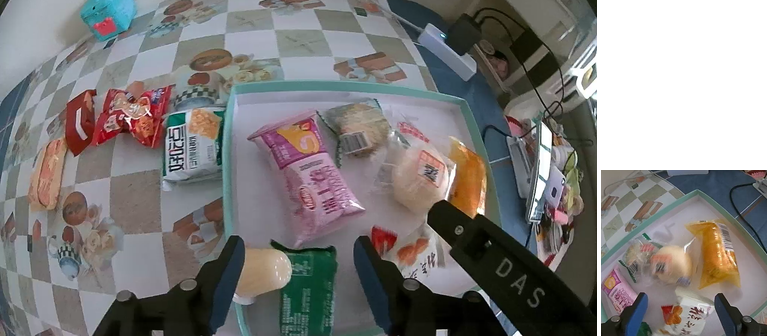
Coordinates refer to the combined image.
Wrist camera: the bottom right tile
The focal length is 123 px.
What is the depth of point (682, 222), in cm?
23.0
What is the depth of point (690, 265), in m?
0.164
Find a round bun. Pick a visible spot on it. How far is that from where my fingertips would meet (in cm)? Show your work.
Where the fingertips would meet: at (681, 295), depth ~ 12.9 cm
Round bun: at (672, 264), depth ~ 15.8 cm
Ahead = object depth - fingertip depth = 15.8 - 12.9 = 2.9 cm
Right of the fingertips ~ -1.1 cm
Down from the fingertips ~ -3.3 cm
Distance = sqrt(ahead**2 + right**2 + down**2) = sqrt(2.9**2 + (-1.1)**2 + (-3.3)**2) = 4.5 cm
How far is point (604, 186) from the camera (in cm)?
32.3
